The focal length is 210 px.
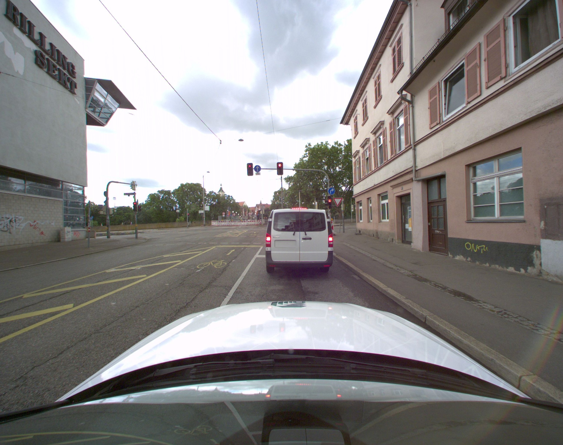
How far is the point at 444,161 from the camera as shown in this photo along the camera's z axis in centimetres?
772

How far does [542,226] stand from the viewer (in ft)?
15.9

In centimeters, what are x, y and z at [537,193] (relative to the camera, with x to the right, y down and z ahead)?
(588, -63, 491)

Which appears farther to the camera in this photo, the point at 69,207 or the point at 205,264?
the point at 69,207

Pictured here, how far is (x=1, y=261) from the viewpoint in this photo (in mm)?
9378

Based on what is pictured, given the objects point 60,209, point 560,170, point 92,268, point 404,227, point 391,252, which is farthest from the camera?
point 60,209

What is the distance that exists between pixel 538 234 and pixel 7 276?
14.8 metres

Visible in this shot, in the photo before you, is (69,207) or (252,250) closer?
(252,250)

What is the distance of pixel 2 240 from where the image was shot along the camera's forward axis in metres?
12.4

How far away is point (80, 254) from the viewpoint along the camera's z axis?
36.7 feet

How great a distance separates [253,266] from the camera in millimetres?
7148

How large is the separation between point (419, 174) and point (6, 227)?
23.0m

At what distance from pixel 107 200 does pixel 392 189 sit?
83.8 feet

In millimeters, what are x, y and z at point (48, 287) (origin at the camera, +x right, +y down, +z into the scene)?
(-5766, 1584, 5135)

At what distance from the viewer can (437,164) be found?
8.08 meters

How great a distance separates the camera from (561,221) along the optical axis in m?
4.48

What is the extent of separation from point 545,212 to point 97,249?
19033 mm

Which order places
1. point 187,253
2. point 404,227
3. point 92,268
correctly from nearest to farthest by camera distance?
point 92,268 → point 187,253 → point 404,227

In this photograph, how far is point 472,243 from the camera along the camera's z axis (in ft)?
21.7

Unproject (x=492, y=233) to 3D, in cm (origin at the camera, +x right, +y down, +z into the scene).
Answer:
(590, 34, 601)

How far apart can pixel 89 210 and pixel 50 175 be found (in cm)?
470

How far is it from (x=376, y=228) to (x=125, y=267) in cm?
1378

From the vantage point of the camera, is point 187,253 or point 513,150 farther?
point 187,253
